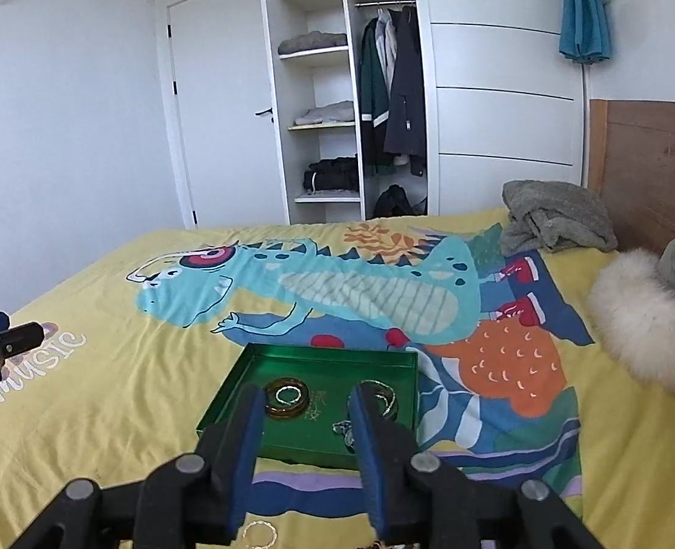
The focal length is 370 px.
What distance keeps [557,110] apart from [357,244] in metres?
1.106

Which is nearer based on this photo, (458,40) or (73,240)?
(458,40)

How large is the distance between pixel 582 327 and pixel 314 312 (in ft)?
1.728

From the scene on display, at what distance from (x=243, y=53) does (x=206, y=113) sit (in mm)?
511

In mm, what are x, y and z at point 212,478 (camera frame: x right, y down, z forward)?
(-28, 46, 72)

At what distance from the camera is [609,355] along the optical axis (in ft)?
1.373

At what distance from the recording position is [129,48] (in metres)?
1.930

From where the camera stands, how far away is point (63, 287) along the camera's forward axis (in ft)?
3.390

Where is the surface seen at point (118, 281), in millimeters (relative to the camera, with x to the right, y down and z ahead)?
(-683, 16, 1022)

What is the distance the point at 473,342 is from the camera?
0.637 metres

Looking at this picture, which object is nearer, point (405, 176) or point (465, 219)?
point (465, 219)

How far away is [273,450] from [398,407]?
192 millimetres

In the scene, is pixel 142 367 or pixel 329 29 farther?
pixel 329 29

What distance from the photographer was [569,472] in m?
0.312

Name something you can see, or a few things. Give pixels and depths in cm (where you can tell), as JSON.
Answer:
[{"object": "green tray", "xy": [246, 371], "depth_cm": 61.7}, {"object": "loose ring", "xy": [259, 535]}]

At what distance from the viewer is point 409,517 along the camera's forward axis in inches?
2.55

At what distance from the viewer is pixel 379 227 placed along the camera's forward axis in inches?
51.20

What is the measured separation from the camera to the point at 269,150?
2.323 m
